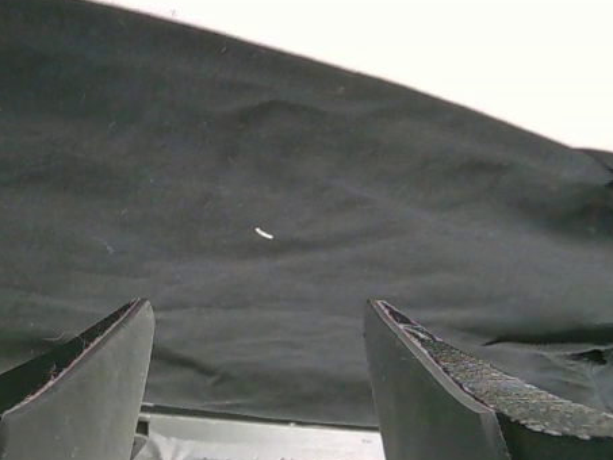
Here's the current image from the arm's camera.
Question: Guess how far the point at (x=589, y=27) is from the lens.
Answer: Approximately 16.9 centimeters

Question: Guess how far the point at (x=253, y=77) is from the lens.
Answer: Approximately 15.7 centimeters

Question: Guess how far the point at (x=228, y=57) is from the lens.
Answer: Approximately 15.2 centimeters

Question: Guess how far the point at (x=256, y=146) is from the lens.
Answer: Approximately 17.4 centimeters

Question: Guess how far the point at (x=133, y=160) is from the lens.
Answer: Approximately 17.2 centimeters

